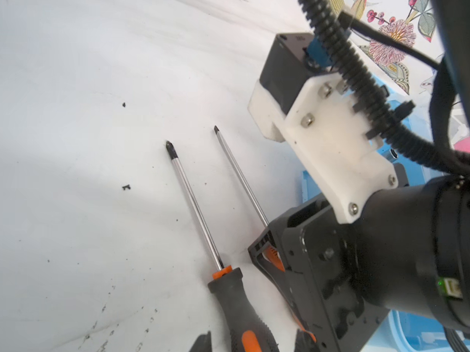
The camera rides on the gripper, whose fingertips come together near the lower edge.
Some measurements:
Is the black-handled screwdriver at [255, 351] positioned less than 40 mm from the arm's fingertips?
no
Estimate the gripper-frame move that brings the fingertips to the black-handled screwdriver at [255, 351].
right: 1 mm, down: 64 mm, forward: 45 mm
